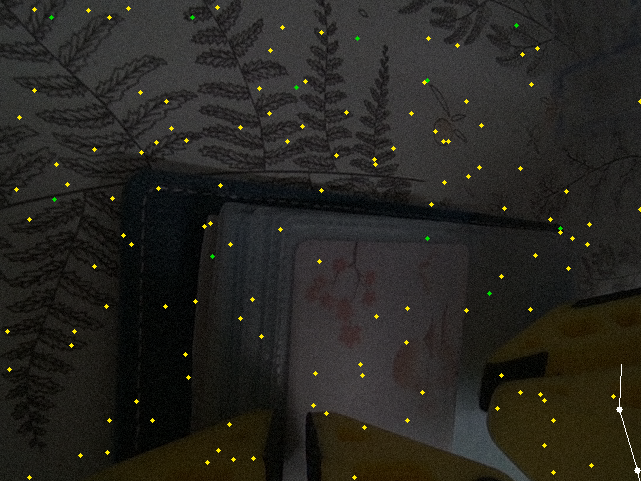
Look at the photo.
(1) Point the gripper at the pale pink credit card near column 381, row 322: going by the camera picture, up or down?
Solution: up
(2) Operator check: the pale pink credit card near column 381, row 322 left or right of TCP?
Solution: right
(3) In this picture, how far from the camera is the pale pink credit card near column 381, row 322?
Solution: around 4.2 inches
